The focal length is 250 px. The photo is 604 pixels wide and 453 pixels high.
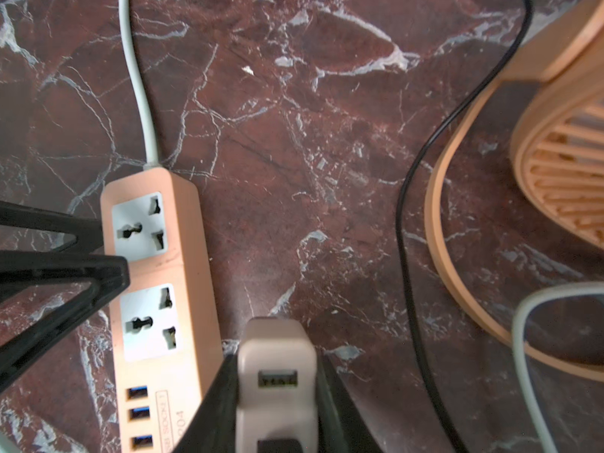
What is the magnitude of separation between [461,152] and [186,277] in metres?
0.169

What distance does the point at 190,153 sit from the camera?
0.174m

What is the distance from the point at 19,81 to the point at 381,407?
36.8 centimetres

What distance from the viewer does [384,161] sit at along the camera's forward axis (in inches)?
6.30

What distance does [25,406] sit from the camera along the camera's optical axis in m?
0.163

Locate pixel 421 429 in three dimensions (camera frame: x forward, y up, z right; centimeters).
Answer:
(14.1, -9.8, 6.1)

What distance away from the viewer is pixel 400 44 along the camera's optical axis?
0.552 feet

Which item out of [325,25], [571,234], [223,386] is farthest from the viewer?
[325,25]

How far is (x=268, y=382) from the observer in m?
0.081

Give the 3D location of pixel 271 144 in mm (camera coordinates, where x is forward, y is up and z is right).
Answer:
(169, 51, -22)

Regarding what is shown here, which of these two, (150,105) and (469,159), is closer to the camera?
(469,159)

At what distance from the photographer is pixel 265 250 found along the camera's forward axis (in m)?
0.160

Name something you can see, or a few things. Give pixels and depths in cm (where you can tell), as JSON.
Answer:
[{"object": "black cable", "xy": [401, 236]}, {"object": "power strip", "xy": [162, 270], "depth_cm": 13.4}]

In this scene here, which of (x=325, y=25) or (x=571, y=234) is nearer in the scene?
(x=571, y=234)

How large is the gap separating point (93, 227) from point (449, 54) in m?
0.238

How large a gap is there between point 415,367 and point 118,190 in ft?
0.635

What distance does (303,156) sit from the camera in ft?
0.544

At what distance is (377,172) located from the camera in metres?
0.160
